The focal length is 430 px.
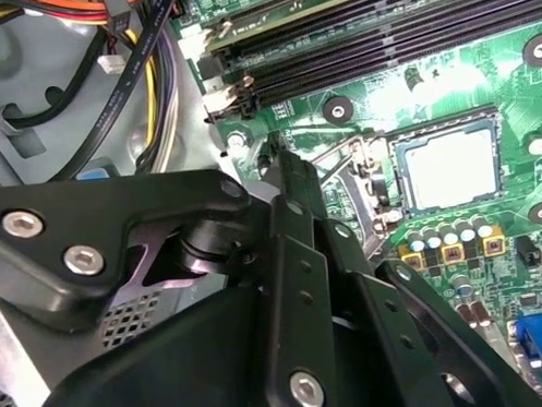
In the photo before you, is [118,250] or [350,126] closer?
[118,250]

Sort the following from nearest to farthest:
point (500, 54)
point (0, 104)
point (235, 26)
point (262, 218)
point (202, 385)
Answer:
point (202, 385), point (262, 218), point (235, 26), point (500, 54), point (0, 104)

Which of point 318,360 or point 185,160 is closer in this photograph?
point 318,360

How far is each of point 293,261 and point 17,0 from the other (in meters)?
0.102

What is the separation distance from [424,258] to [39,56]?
0.198m

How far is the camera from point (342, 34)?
15.7cm

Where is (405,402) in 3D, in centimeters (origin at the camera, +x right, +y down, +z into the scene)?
(2.2, 3.2, 7.0)

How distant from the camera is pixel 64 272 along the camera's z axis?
66 mm

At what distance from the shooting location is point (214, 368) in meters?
0.068

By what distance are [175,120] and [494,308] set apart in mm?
190

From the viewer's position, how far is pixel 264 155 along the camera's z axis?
0.607ft

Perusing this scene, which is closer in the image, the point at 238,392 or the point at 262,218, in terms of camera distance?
the point at 238,392

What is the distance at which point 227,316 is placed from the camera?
7.9cm

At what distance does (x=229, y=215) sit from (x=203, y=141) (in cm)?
9.7

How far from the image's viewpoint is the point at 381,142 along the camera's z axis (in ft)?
0.590

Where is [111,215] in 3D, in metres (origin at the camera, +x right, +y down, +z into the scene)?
(-0.031, 0.002, 0.082)

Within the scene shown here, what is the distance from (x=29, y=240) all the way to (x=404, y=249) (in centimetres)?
17.4

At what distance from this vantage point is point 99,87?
18.6 cm

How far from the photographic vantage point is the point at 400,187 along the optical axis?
7.46 inches

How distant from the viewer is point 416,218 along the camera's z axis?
201 mm

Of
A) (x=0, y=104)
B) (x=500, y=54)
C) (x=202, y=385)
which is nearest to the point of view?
(x=202, y=385)

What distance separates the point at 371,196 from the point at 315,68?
0.212ft

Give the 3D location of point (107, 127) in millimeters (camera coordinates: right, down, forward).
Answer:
(-63, -30, 165)
